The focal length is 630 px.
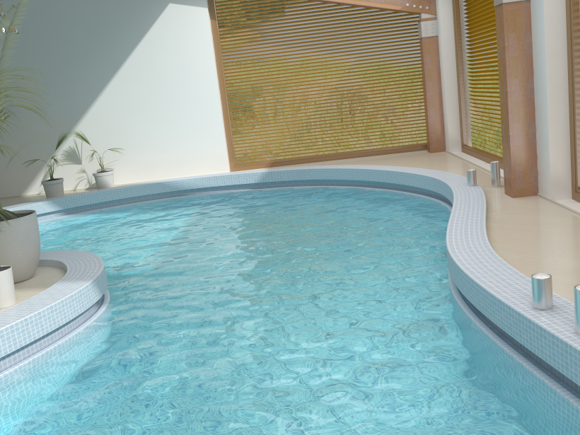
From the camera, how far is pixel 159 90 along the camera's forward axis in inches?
490

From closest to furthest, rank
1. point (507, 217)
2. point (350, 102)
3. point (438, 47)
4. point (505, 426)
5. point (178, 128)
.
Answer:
point (505, 426) < point (507, 217) < point (438, 47) < point (178, 128) < point (350, 102)

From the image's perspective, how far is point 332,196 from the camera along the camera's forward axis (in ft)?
33.8

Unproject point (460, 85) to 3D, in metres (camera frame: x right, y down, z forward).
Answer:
(3.11, -2.42, 11.52)

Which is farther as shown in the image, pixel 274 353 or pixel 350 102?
pixel 350 102

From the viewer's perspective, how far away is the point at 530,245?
17.8 ft

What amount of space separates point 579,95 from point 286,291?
3733 millimetres

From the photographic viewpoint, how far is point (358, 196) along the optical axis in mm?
9966

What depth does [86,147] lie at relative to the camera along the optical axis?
12.7 meters

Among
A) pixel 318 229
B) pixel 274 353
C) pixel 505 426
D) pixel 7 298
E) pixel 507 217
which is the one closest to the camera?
pixel 505 426

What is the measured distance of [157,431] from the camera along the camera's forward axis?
3565 mm

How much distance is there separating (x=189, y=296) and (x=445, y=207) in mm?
4055

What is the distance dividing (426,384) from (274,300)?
6.64 feet

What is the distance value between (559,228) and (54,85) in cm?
1020

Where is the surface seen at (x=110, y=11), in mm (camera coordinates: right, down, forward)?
(-3520, -4041, 12160)

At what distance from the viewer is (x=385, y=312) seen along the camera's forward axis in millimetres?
4959

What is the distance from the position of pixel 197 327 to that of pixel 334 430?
79.1 inches

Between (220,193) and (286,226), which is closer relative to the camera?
(286,226)

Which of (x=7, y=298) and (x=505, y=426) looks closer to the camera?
(x=505, y=426)

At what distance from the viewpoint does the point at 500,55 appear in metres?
7.22

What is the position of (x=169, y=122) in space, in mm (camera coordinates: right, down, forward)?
(-2435, -1928, 12575)

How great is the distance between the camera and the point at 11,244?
592cm

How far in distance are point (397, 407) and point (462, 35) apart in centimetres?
940
